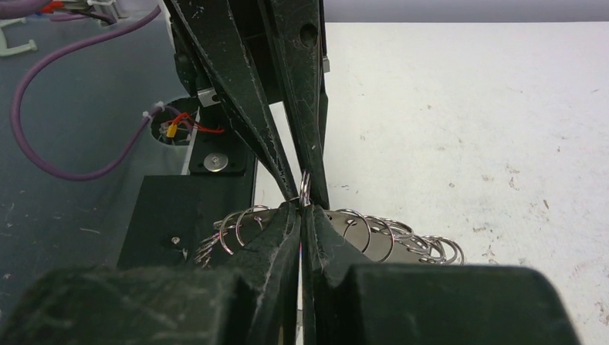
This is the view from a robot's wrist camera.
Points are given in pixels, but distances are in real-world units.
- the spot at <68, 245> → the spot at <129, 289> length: 16.2 in.
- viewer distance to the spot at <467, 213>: 15.2 in.
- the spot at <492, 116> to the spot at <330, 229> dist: 18.3 in.
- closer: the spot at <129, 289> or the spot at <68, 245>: The spot at <129, 289>.
